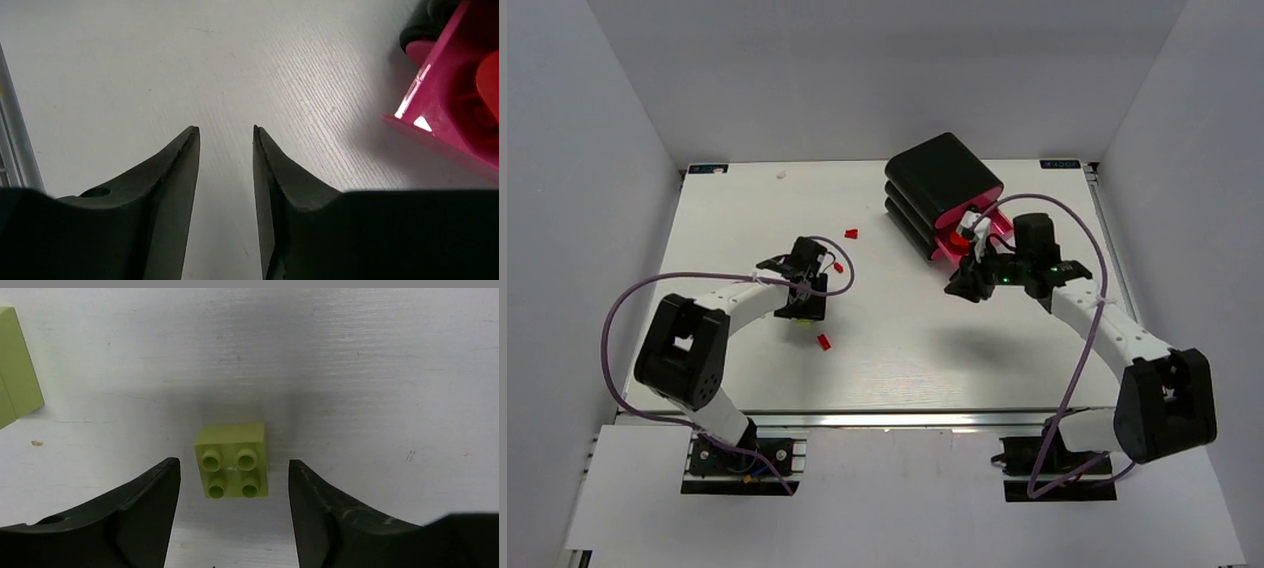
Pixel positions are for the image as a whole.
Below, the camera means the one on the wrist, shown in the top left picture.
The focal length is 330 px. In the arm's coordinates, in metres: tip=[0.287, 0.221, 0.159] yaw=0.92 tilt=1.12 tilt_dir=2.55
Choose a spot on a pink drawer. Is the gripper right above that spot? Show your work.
Pink drawer: pixel (442, 90)
Going straight down, the gripper lands at: (253, 153)
Offset right in the picture ~ 0.126 m
Offset up in the picture ~ 0.033 m
Picture right, in the arm's axes = (cos(yaw), sin(yaw)) = (cos(0.92), sin(0.92)) = (0.606, 0.796)
Picture up, in the arm's axes = (-sin(yaw), cos(yaw)) = (-0.796, 0.606)
Move = offset right * picture right + offset up * picture up = 0.126 * (0.606, 0.796) + 0.033 * (-0.796, 0.606) = (0.050, 0.120) m
New position = tip + move = (0.287, 0.221) + (0.050, 0.120) = (0.337, 0.341) m
Length of the move = sqrt(0.050**2 + 0.120**2) = 0.130 m
Lined up (within 0.02 m)? 0.130 >= 0.02, so no
